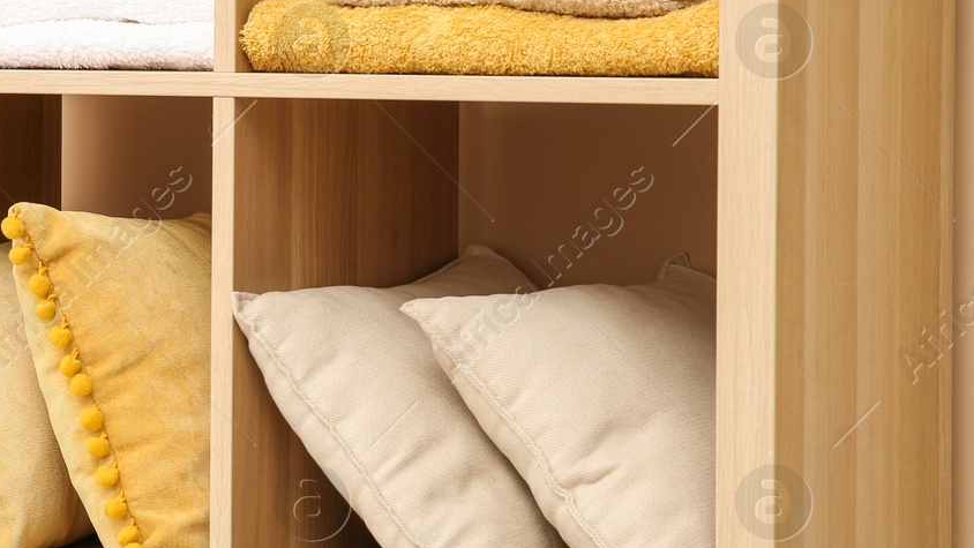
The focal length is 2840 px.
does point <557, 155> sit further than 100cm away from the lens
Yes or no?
Yes
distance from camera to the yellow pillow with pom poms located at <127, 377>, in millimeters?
Roughly 2102mm from the viewpoint.
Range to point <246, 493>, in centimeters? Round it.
Somewhere near 206cm.
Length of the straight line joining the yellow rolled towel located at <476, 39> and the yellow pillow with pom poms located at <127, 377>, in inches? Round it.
14in
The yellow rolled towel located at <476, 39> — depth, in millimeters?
1961mm, roughly.
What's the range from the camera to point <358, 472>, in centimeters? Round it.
Maybe 203cm.
